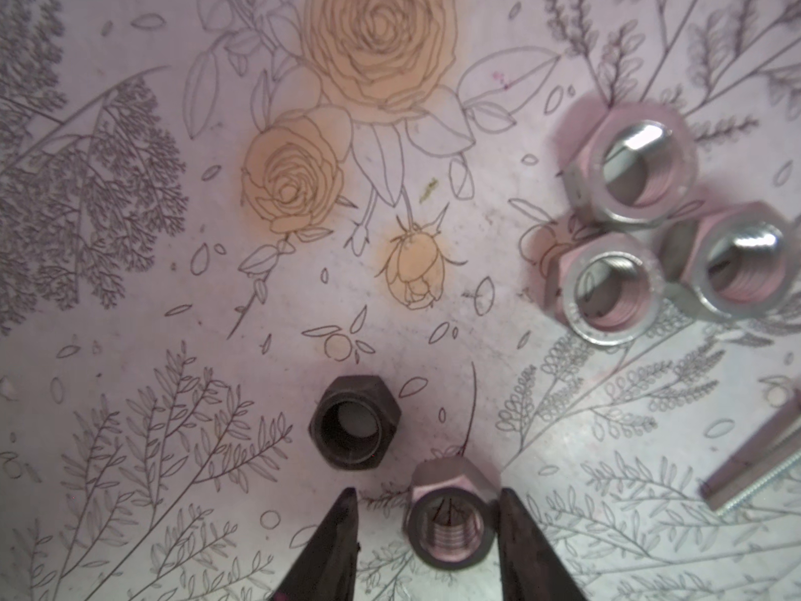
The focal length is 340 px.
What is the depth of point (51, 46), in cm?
8.4
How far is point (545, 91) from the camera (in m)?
0.081
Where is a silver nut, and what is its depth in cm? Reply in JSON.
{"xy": [630, 175], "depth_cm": 8.2}
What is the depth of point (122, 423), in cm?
9.6
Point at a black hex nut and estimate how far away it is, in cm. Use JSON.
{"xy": [353, 425], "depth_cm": 9.2}
